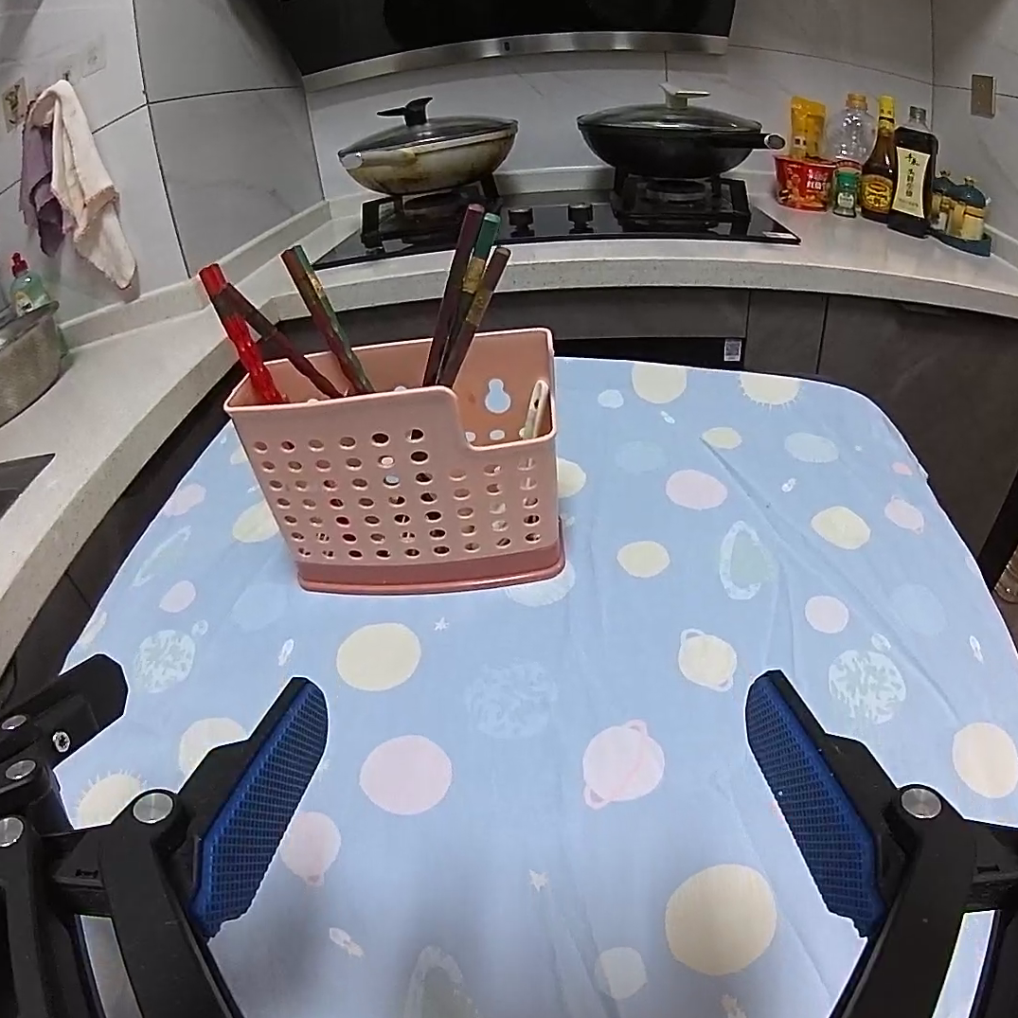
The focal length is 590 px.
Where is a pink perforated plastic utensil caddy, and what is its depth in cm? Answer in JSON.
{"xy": [390, 492], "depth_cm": 32.6}
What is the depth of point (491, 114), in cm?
103.0
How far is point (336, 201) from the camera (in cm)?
116.0
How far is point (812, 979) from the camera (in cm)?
18.1
